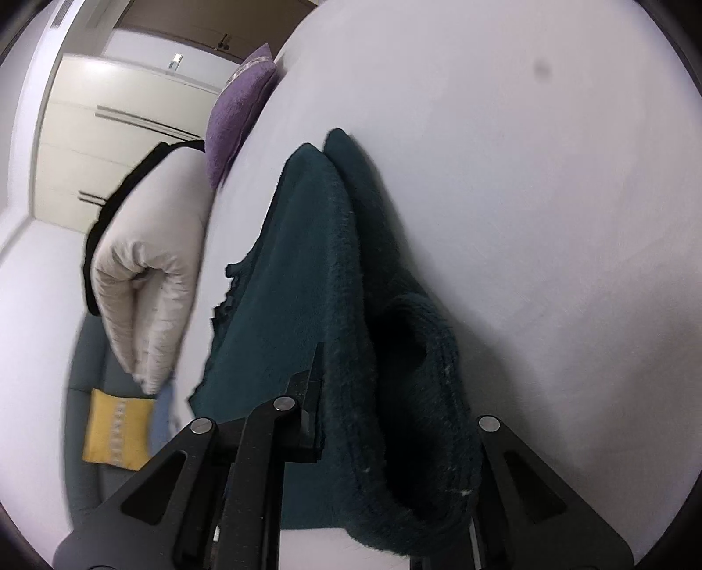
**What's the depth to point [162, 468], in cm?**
5.0cm

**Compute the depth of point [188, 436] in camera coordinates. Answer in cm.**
6.2cm

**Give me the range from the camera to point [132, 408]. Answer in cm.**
109.1cm

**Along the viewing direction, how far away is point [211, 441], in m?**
0.061m

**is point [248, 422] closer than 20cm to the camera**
Yep

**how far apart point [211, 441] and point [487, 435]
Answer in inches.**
3.1in

